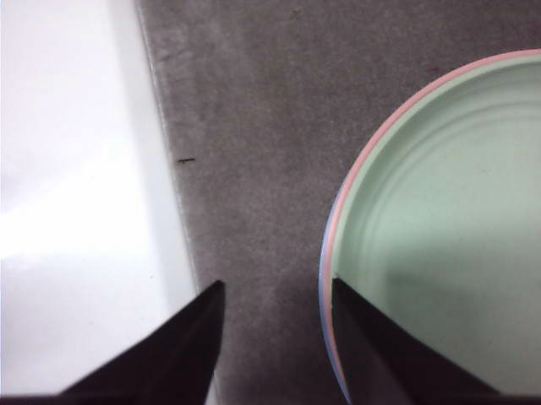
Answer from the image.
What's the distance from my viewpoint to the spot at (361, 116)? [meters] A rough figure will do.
The camera is 0.20 meters from the spot at (361, 116).

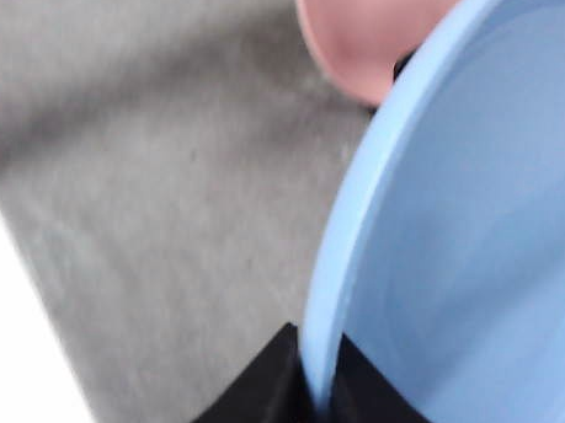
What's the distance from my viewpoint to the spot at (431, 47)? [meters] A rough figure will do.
The camera is 0.10 meters from the spot at (431, 47).

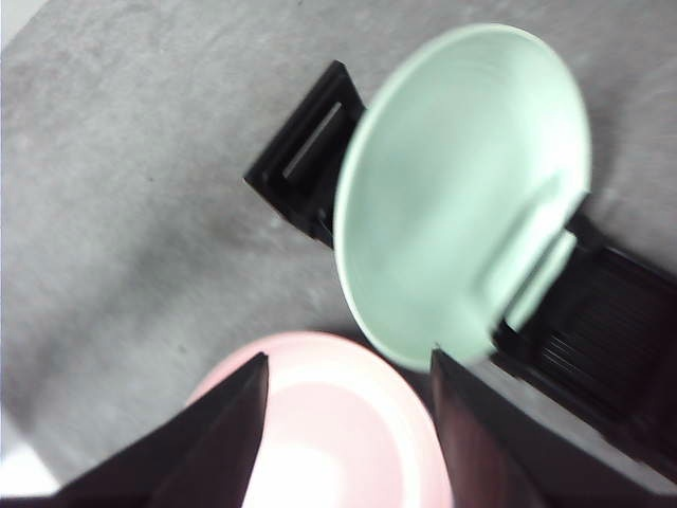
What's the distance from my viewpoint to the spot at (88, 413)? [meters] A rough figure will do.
The camera is 0.42 meters from the spot at (88, 413).

